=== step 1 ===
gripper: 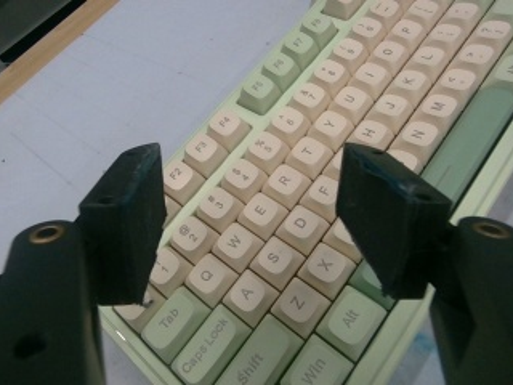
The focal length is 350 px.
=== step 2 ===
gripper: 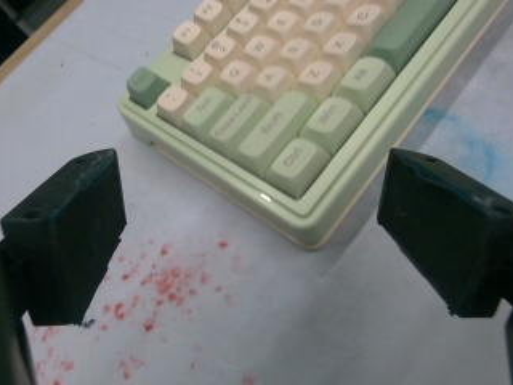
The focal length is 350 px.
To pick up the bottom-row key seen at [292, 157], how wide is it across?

Roughly 1.7cm.

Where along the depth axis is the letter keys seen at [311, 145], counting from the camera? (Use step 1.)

Roughly 17.0cm.

